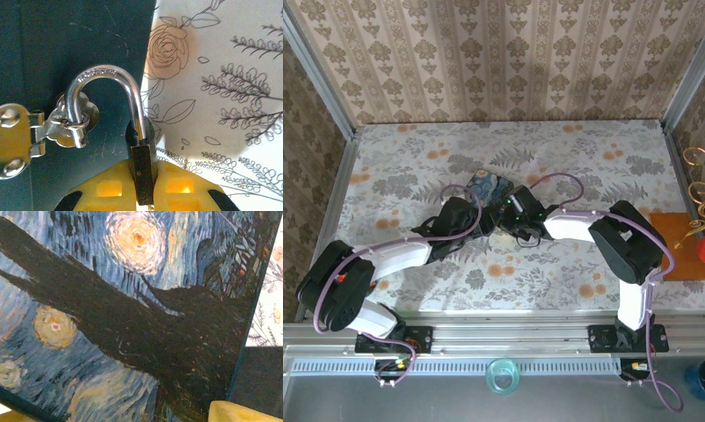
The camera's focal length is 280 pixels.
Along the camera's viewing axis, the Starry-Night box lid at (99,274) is 8.4 centimeters out.
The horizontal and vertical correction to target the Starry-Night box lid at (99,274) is 0.7 centimeters to the left and 4.7 centimeters up.
